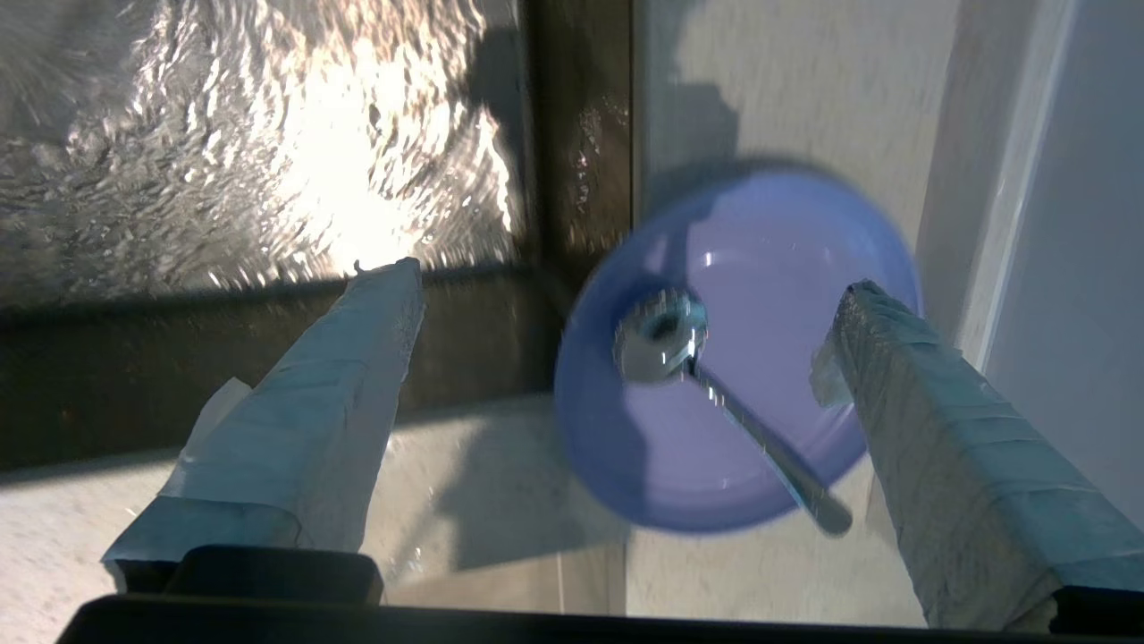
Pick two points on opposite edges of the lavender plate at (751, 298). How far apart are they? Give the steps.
Actual size ~ 19.9 cm
Endpoints: (659, 527), (802, 172)
Size in the image = sqrt((802 - 659)**2 + (527 - 172)**2) = 383 px
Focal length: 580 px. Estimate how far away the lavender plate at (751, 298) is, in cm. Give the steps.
Distance = focal length * actual size / size in the image = 580 * 19.9 / 383 = 30.1 cm
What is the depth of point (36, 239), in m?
0.42
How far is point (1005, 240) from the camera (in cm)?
29.7
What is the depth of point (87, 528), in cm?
28.0
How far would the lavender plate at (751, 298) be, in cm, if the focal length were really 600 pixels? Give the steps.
Distance = focal length * actual size / size in the image = 600 * 19.9 / 383 = 31.2 cm
